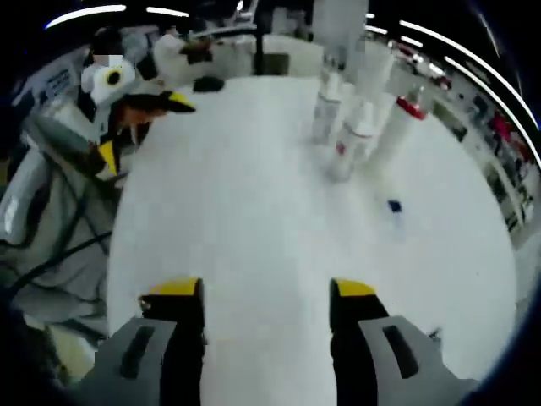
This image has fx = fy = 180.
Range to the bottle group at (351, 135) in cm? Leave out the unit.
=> 16.7
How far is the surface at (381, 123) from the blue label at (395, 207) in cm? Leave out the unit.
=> 28.4
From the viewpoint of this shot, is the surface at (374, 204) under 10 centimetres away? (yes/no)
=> No
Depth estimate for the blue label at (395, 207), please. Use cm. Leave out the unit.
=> 22.7
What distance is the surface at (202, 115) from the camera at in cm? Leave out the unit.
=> 32.8
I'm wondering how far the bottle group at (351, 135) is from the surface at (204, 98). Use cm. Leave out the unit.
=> 37.7
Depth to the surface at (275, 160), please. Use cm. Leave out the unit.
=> 26.1
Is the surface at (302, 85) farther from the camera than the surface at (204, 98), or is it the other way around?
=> surface at (302, 85)
